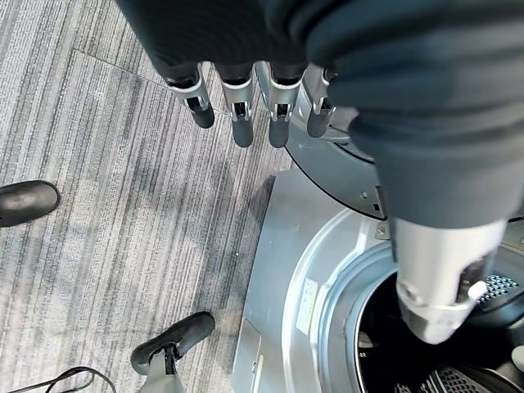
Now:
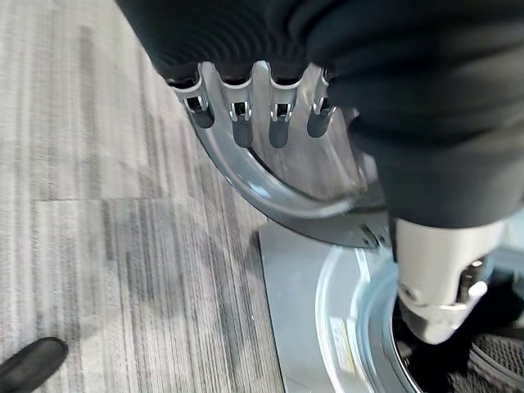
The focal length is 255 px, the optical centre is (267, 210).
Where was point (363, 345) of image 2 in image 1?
[326, 313]
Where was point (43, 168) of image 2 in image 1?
[92, 19]
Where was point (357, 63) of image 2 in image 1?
on the gripper
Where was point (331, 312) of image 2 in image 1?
[310, 274]
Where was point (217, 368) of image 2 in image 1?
[187, 281]
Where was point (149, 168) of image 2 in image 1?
hidden
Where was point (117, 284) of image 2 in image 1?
[124, 165]
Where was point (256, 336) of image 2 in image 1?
[234, 271]
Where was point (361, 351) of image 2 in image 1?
[322, 318]
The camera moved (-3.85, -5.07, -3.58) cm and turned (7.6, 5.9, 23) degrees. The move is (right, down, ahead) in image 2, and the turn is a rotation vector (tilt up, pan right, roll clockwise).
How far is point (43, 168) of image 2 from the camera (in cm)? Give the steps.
Same point in image 1: (92, 19)
Lens distortion: small
Without the rotation = (92, 19) rotated by (-7.6, -5.9, -23) degrees = (7, 139)
Disparity in x = 7 - 43 = -36 px
Pixels from centre = 7 - 267 = -260 px
Depth = (focal length * move right - pixels from centre * move ahead) / disparity = (255 * (-3.85) - (-260) * (-3.58)) / (-36) = (-981.75 - 930.8) / (-36) = -1912.55 / (-36) = 53.1 cm
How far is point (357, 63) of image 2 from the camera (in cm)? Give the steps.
Same point in image 1: it moves with the camera, so can't triangulate
Estimated depth: about 6.1 cm
